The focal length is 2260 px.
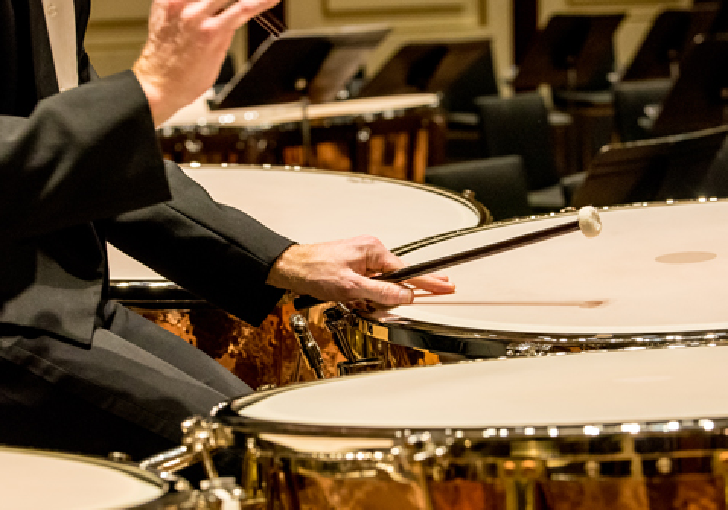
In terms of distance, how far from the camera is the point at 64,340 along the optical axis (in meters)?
2.31

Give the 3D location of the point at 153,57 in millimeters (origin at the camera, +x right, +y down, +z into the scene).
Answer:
(-195, -183, 2081)

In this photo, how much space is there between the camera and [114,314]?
2.75 metres

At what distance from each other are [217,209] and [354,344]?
0.28 m

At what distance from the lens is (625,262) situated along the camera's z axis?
9.86 ft

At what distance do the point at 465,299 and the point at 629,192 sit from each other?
236cm

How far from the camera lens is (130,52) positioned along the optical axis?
11175mm

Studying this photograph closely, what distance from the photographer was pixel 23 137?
6.40 feet

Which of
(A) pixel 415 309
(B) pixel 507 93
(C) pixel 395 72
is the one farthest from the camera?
(B) pixel 507 93

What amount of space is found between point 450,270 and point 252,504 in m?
1.24

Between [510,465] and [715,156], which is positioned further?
[715,156]

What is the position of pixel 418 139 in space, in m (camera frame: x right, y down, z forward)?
(0.19, -0.40, 7.86)

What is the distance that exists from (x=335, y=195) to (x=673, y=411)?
8.58 feet

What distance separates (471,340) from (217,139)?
4.57 metres

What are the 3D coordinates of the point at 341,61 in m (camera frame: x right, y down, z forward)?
(-0.08, -0.67, 7.84)

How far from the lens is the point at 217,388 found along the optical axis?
2.71m

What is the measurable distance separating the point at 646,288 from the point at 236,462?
607 mm

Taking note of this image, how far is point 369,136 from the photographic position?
7.44m

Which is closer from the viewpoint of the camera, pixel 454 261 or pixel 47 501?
pixel 47 501

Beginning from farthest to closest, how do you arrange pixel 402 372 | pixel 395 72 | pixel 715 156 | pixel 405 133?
pixel 395 72 → pixel 405 133 → pixel 715 156 → pixel 402 372

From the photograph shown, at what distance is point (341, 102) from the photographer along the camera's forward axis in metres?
8.53

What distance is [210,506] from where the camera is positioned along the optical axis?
1601mm

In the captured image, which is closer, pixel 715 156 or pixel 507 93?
pixel 715 156
